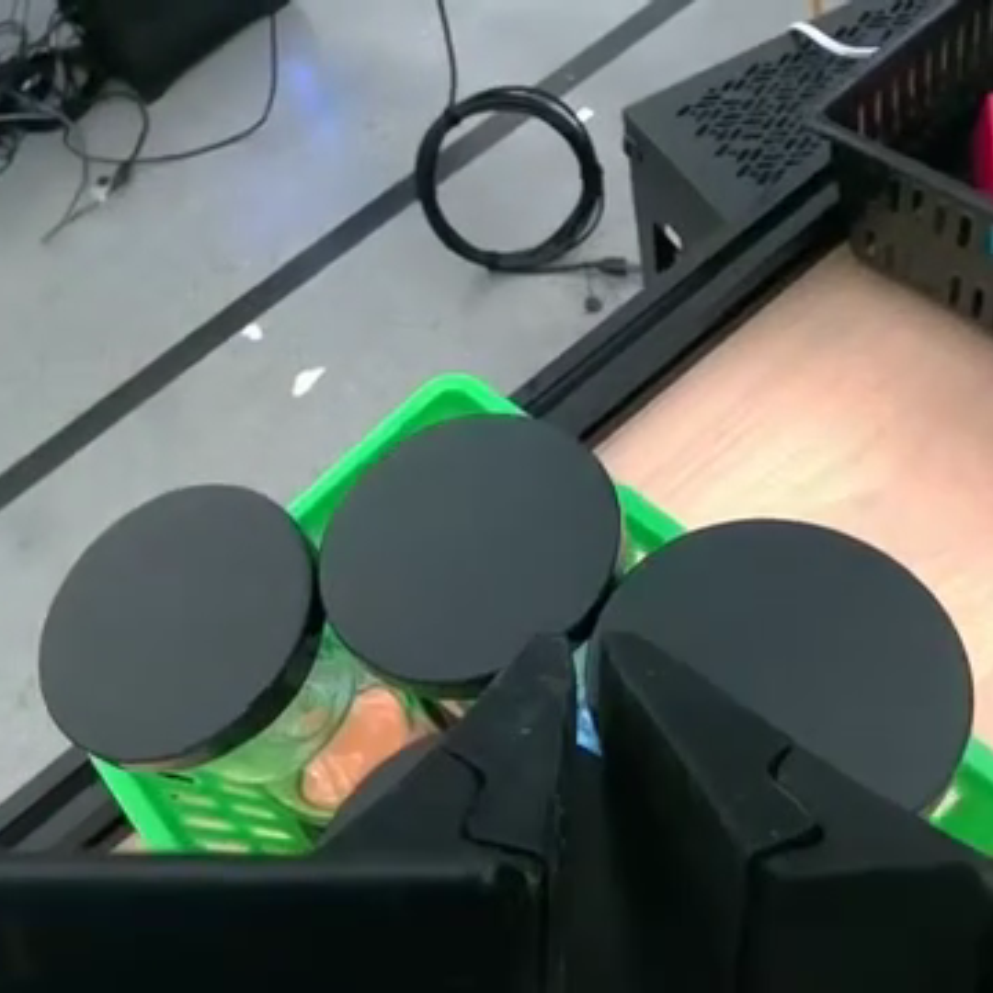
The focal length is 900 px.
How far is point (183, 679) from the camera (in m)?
0.131
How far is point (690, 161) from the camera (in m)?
0.695
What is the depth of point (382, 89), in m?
1.788
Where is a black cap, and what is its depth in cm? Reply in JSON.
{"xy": [186, 616], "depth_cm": 13.7}
